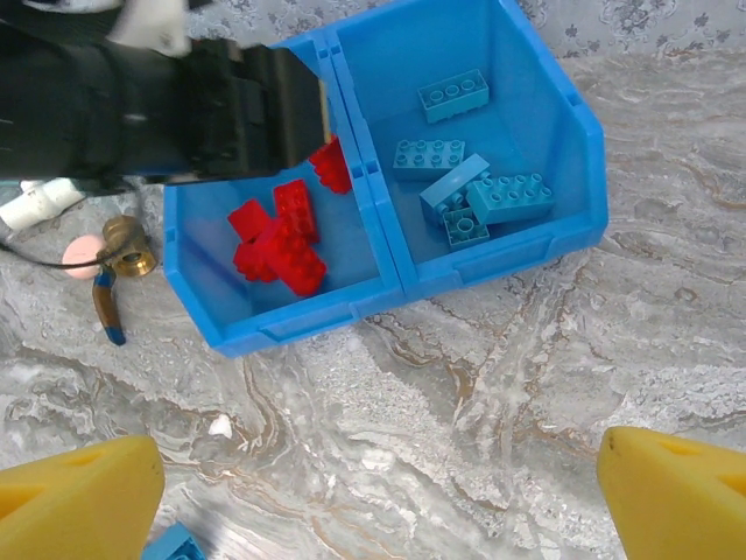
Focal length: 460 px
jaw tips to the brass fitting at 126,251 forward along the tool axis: 33.4 centimetres.
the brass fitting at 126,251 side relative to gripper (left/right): Left.
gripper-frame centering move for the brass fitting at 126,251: Left: 23.7 centimetres and down: 8.7 centimetres.
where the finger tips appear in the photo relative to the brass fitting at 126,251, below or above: Below.
